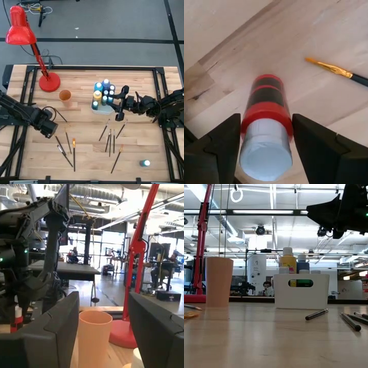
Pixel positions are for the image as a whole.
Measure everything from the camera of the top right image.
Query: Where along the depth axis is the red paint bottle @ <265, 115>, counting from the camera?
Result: 3.7 inches
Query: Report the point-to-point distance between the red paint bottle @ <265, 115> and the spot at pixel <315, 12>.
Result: 4.1 inches
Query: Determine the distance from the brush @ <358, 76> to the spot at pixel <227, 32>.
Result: 5.1 inches
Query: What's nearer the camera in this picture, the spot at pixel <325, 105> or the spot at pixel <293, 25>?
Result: the spot at pixel <293, 25>
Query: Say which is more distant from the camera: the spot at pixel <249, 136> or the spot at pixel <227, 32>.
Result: the spot at pixel <227, 32>
